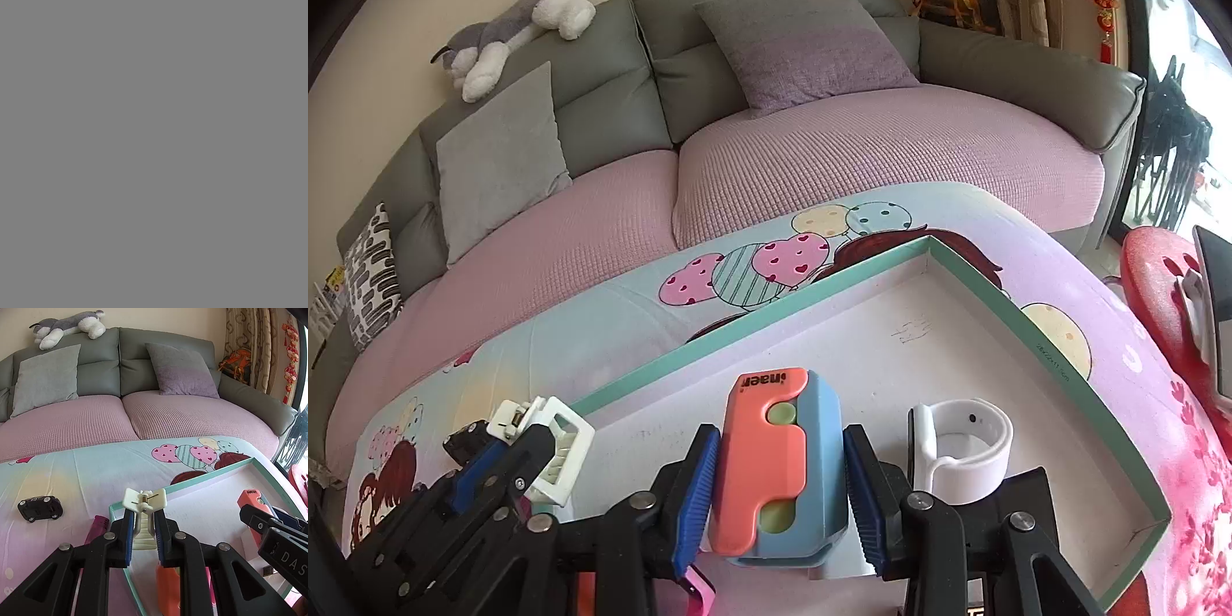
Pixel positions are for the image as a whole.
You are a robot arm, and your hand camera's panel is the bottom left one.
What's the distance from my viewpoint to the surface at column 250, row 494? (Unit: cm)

13.5 cm.

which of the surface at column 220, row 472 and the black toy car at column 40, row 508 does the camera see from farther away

The surface at column 220, row 472.

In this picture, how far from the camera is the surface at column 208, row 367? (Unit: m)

0.898 m.

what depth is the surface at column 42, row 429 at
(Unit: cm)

34.8 cm.

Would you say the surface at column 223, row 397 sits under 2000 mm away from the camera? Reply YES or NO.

YES.

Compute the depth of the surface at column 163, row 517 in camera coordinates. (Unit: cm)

9.5 cm.

